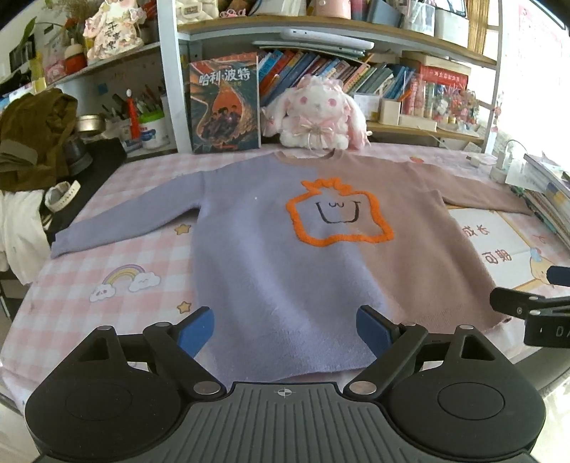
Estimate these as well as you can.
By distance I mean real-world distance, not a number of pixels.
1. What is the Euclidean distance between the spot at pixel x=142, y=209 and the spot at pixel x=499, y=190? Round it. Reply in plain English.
It comes to 77 centimeters.
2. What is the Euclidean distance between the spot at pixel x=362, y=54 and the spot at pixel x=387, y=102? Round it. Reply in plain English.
It comes to 16 centimeters.
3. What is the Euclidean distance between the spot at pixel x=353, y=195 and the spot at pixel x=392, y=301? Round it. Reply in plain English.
It comes to 21 centimeters.
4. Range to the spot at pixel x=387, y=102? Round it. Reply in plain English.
Depth: 62 centimeters.
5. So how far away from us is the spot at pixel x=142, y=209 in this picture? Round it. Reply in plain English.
About 41 centimeters from the camera.
